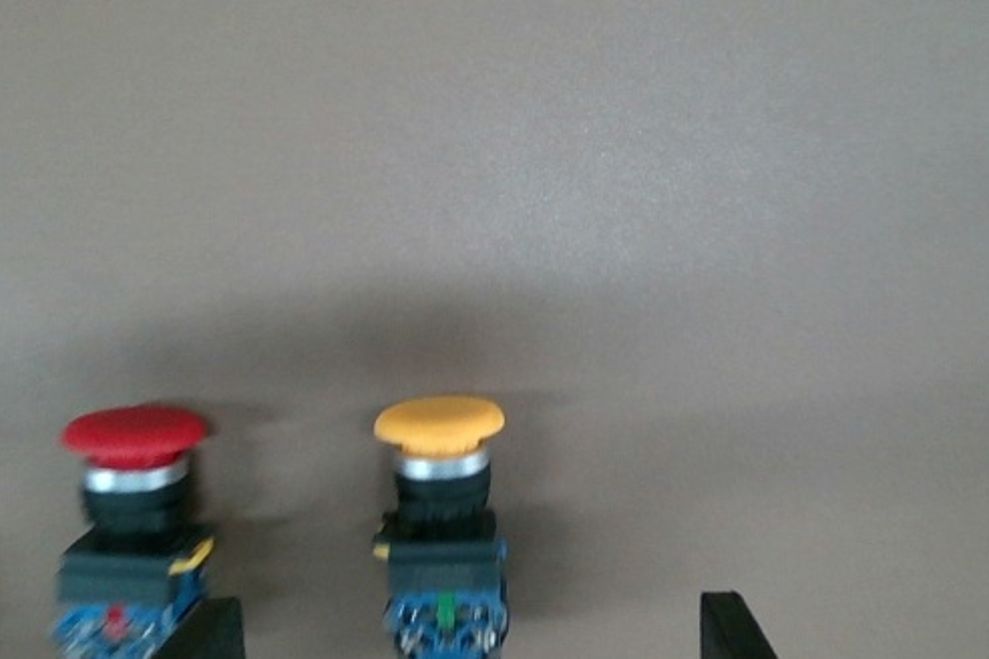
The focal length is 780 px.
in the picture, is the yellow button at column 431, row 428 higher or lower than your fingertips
higher
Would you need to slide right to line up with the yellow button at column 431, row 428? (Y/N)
N
